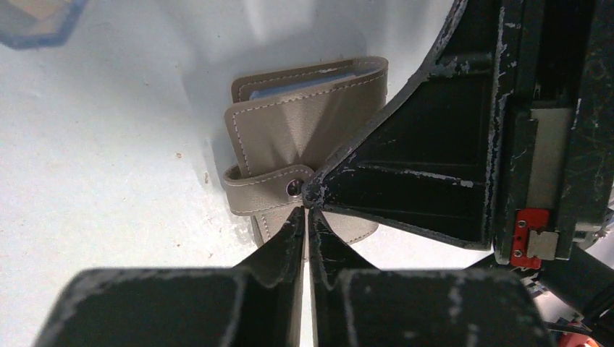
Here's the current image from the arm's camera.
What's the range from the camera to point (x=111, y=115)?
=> around 5 inches
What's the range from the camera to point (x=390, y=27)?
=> around 6 inches
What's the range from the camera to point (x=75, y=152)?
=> around 5 inches
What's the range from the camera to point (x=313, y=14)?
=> around 5 inches
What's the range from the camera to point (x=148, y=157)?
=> around 5 inches
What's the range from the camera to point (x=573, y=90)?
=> around 3 inches
